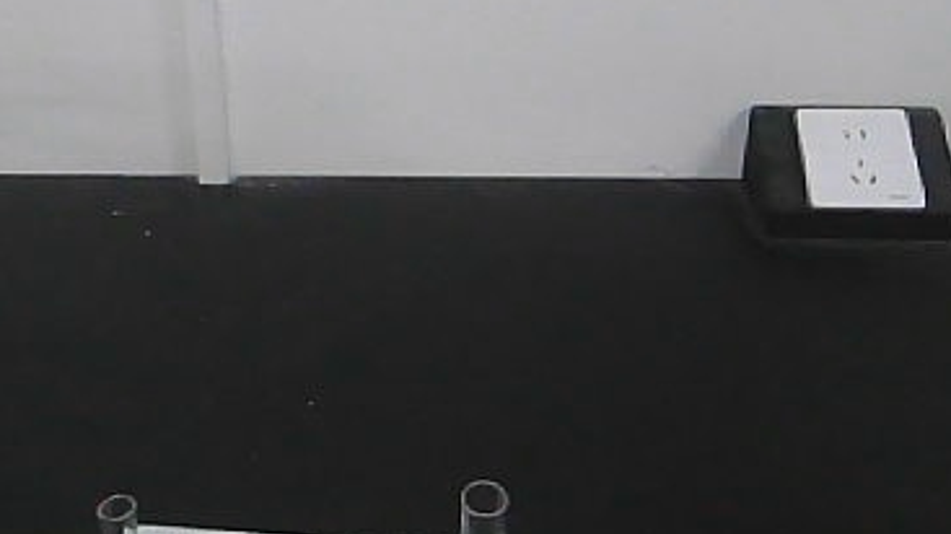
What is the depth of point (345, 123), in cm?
104.0
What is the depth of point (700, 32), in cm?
99.1
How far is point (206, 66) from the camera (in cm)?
100.1
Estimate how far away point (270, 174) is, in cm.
104.9
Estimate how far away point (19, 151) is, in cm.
105.7
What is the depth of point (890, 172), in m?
0.97
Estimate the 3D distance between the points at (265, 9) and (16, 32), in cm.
20.0
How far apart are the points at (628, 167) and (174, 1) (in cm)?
38.6
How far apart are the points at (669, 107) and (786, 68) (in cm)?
9.6
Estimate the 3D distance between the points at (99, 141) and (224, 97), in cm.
11.6
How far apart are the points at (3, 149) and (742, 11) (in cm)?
61.0
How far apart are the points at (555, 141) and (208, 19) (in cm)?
29.4
